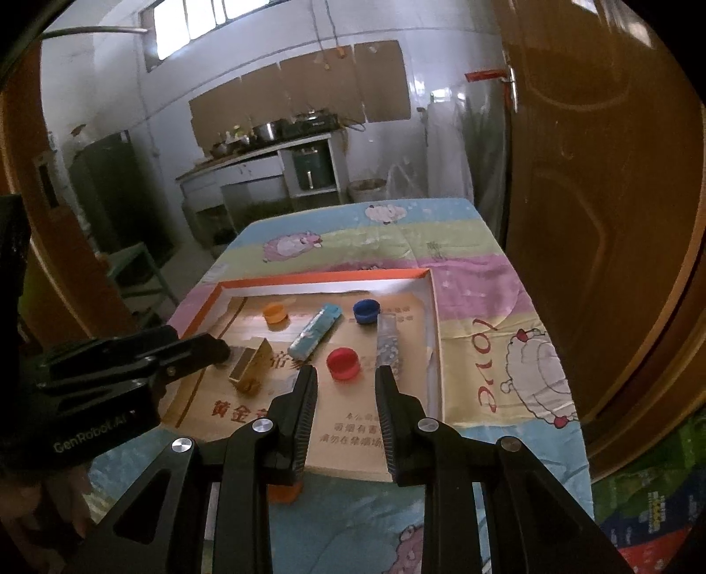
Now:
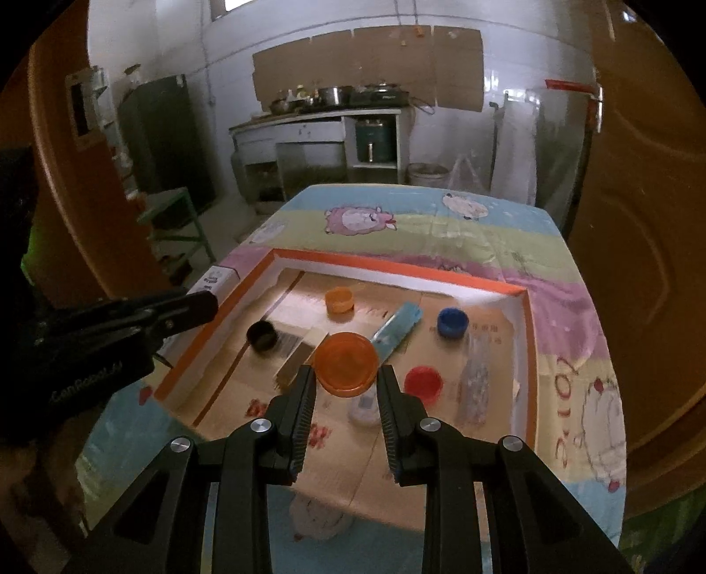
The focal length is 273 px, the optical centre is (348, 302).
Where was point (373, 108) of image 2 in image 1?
[306, 137]
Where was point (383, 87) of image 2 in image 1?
[312, 115]
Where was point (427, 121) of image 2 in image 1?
[360, 138]
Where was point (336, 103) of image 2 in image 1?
[271, 138]
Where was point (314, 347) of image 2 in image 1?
[255, 350]
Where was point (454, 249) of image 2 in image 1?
[371, 252]
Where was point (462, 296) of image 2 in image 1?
[378, 288]
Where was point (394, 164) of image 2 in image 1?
[334, 187]
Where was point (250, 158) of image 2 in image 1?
[199, 205]
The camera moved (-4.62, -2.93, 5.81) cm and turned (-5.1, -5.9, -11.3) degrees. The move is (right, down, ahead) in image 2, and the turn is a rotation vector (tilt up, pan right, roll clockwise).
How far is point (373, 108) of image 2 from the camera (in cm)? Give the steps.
In image 1: (306, 137)
Lens distortion: too large to triangulate
Depth by eye ≈ 122.7 cm
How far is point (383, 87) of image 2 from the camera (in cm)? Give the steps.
In image 1: (312, 115)
Lens distortion: too large to triangulate
Depth by eye ≈ 119.5 cm
